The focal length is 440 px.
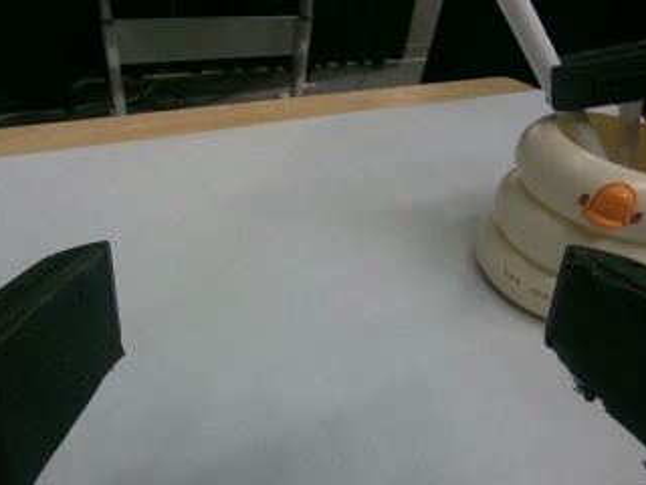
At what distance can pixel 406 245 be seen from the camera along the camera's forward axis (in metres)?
0.309

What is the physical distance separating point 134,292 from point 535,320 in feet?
0.774

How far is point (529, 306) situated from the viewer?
0.265 m

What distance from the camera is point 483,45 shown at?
51.88 inches

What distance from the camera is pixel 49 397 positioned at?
0.201 ft

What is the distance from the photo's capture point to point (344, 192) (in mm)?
348

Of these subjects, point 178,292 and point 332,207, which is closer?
point 178,292

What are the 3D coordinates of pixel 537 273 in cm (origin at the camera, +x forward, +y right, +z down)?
(25.5, 12.0, 1.8)

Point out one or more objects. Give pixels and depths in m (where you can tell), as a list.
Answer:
- holder (590, 243)
- pen (531, 33): 0.241 m
- orange knob (612, 205): 0.214 m

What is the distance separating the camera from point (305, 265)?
0.277m

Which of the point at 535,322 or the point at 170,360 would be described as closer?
the point at 170,360

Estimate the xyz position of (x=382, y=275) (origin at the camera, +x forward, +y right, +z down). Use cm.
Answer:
(28.1, 3.7, 2.1)

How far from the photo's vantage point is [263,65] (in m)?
2.192

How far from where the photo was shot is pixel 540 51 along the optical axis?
0.242 meters

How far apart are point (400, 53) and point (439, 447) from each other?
2.773 meters

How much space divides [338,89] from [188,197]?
2066 millimetres

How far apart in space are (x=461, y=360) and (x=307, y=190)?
0.560 feet

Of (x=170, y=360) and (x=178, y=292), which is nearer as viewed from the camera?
(x=170, y=360)
